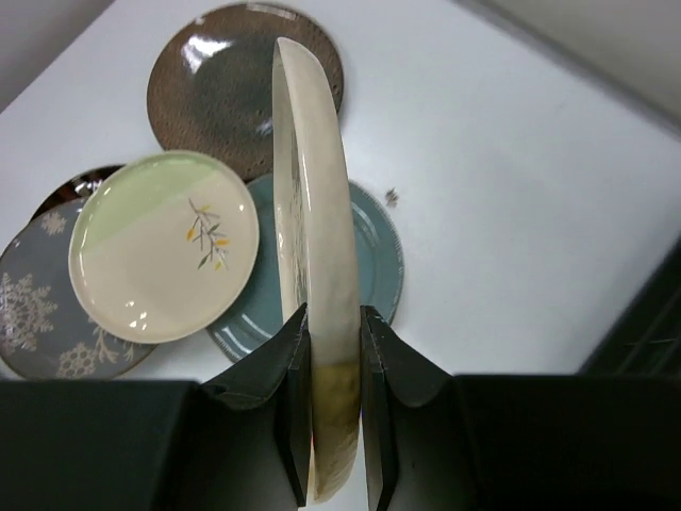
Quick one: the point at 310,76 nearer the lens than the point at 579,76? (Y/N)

Y

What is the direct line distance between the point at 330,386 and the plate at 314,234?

Approximately 0.040 metres

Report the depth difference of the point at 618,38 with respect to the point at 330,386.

Approximately 0.345 metres

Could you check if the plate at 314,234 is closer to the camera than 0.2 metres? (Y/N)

Y

